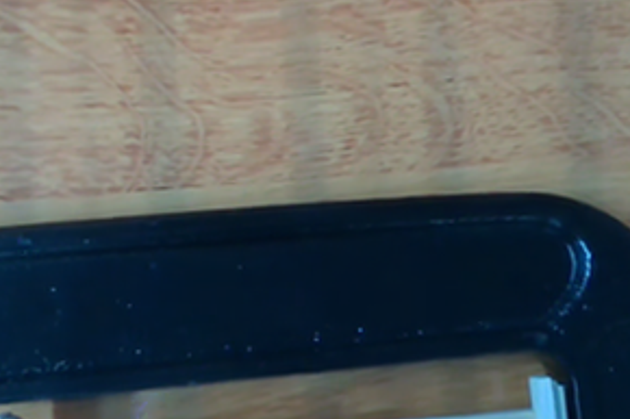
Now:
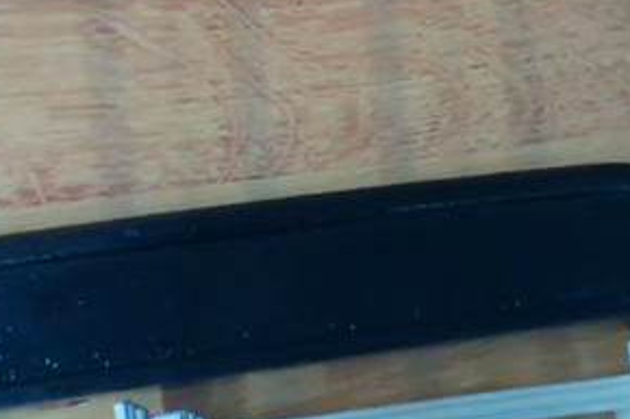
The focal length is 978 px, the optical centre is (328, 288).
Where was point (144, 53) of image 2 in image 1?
[51, 54]
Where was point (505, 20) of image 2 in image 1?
[428, 38]
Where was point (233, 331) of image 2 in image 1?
[124, 346]
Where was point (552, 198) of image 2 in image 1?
[462, 226]
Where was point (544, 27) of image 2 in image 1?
[468, 46]
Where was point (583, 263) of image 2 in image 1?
[489, 294]
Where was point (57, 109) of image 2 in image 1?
out of view
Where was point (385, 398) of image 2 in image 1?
out of view
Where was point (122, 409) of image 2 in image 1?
out of view
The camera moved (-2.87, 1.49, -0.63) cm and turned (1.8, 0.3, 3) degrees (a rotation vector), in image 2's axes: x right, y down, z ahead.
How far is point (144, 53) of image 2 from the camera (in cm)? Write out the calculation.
In image 1: (51, 54)
Lens distortion: small
Without the rotation = (51, 54) rotated by (-1.8, -0.3, -3) degrees = (36, 101)
Parallax in x = 36 - 144 = -108 px
Pixels from centre = 36 - 328 = -292 px
Depth = (focal length · move right - pixels from centre · move ahead) / parallax = (978 · (-2.87) - (-292) · (-0.63)) / (-108) = (-2806.86 - 183.96) / (-108) = -2990.82 / (-108) = 27.7 cm
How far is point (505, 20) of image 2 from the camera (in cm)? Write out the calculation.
In image 1: (428, 38)
Lens distortion: small
Without the rotation = (428, 38) rotated by (-1.8, -0.3, -3) degrees = (410, 66)
Parallax in x = 410 - 505 = -95 px
Pixels from centre = 410 - 328 = 82 px
Depth = (focal length · move right - pixels from centre · move ahead) / parallax = (978 · (-2.87) - 82 · (-0.63)) / (-95) = (-2806.86 - (-51.66)) / (-95) = -2755.2 / (-95) = 29.0 cm
